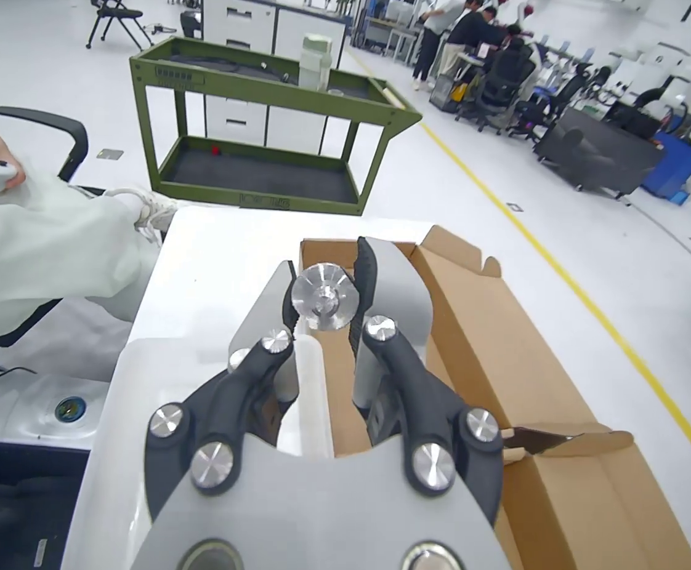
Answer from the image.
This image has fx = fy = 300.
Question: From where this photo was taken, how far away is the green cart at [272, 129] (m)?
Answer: roughly 1.711 metres

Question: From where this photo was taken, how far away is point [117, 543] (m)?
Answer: roughly 0.260 metres

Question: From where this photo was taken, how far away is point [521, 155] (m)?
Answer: roughly 3.382 metres

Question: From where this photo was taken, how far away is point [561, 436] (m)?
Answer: roughly 0.324 metres

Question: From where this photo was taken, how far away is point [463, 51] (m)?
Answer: roughly 3.641 metres

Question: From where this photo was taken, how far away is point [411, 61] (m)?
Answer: roughly 5.204 metres

